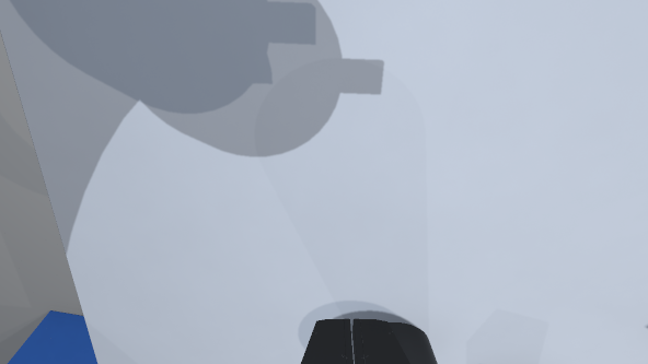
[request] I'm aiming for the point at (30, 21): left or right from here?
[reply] Left.
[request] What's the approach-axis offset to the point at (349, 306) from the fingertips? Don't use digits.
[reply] Twelve centimetres.
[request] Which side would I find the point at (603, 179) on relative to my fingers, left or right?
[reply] Right.
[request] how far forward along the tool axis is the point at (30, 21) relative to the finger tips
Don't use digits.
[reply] Fourteen centimetres.
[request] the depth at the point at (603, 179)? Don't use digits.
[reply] Twenty-two centimetres.
